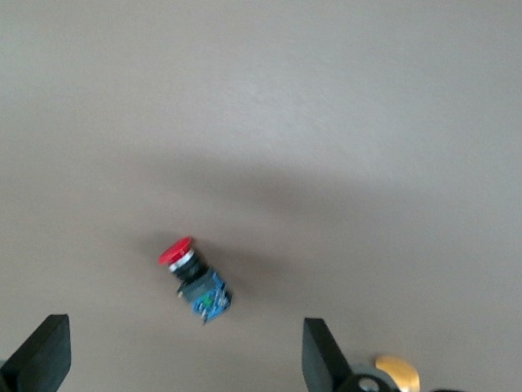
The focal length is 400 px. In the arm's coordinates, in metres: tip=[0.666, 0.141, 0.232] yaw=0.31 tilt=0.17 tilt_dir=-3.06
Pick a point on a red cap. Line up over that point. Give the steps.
Red cap: pixel (180, 248)
Spot straight below the gripper: (243, 224)
Gap right in the picture ≈ -0.059 m
Gap up in the picture ≈ -0.019 m
Picture right, in the arm's axes = (cos(yaw), sin(yaw)) = (cos(0.31), sin(0.31)) = (0.952, 0.305)
Picture up, in the arm's axes = (-sin(yaw), cos(yaw)) = (-0.305, 0.952)
Move = gap right * picture right + gap up * picture up = -0.059 * (0.952, 0.305) + (-0.019) * (-0.305, 0.952) = (-0.050, -0.036) m
New position = tip + move = (0.666, 0.141) + (-0.050, -0.036) = (0.616, 0.105) m
Distance to move = sqrt((-0.050)^2 + (-0.036)^2) = 0.062 m
Already lined up (within 0.02 m)? 0.062 >= 0.02, so no
